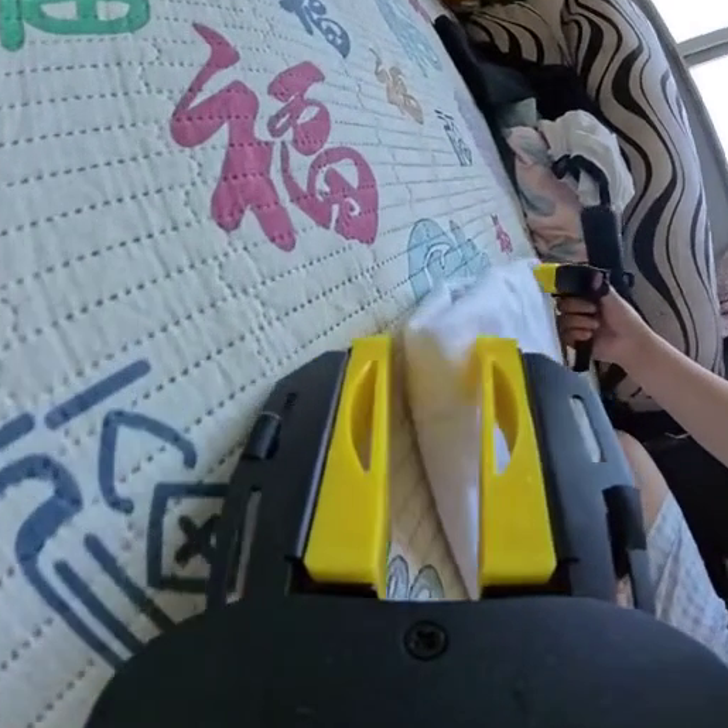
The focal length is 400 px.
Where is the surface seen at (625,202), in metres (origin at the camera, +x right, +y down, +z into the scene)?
(0.380, -0.237, 0.467)

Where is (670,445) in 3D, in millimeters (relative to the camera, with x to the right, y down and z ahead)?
(544, 163, 568)

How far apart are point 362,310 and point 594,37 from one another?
0.84 meters

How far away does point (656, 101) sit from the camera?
1.569 feet

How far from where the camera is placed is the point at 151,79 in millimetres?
101

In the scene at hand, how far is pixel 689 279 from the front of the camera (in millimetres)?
493

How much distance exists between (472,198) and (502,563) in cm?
31.8

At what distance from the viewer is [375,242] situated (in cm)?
17.8

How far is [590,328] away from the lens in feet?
1.26

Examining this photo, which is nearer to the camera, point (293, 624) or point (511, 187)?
point (293, 624)

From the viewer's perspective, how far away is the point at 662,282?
0.50 m

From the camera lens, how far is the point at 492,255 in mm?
322

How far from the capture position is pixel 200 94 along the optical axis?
11.5cm

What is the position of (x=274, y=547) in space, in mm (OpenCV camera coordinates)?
(-17, 34, 70)

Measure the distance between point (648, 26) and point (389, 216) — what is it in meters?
0.95

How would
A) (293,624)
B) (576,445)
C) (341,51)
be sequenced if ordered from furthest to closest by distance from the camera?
(341,51), (576,445), (293,624)

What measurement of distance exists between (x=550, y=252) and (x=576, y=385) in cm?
49.4

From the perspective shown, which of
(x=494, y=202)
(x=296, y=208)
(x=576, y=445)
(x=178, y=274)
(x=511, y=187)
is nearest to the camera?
(x=576, y=445)

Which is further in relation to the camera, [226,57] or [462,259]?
[462,259]

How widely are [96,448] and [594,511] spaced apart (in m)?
0.10

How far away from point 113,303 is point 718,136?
136.0 centimetres

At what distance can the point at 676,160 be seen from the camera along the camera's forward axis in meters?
0.48

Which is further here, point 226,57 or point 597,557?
point 226,57
